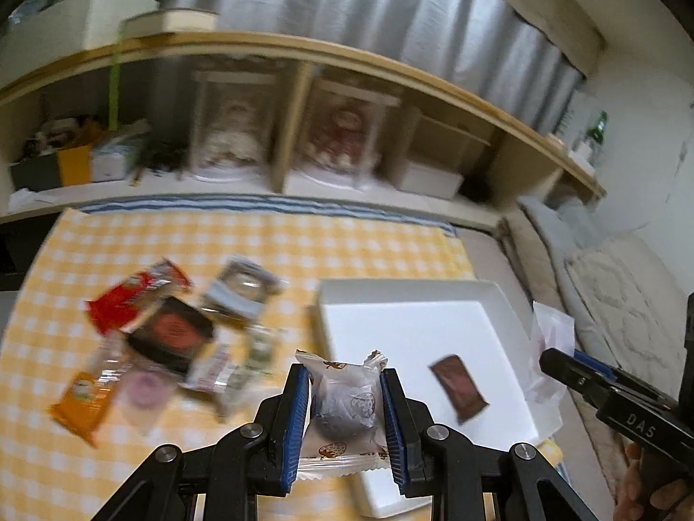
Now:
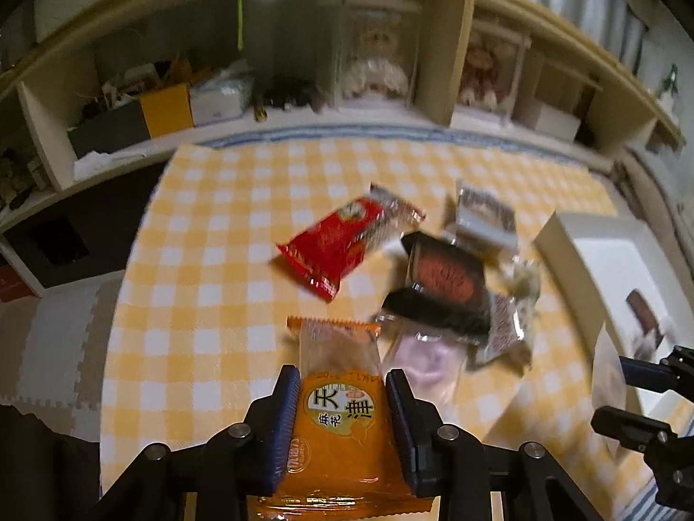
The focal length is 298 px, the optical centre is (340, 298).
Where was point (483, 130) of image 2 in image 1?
[320, 195]
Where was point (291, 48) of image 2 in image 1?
[183, 115]
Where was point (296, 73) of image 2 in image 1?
[185, 138]
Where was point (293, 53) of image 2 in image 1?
[184, 120]
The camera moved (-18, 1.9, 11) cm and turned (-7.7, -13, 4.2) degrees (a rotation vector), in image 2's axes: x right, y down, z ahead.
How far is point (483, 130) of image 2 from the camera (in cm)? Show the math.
Match in image 1: (320, 195)
Lens distortion: too large to triangulate
Depth by eye ≈ 39.5 cm
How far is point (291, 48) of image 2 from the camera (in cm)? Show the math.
Match in image 1: (183, 115)
Lens distortion: too large to triangulate
Depth by eye ≈ 41.8 cm
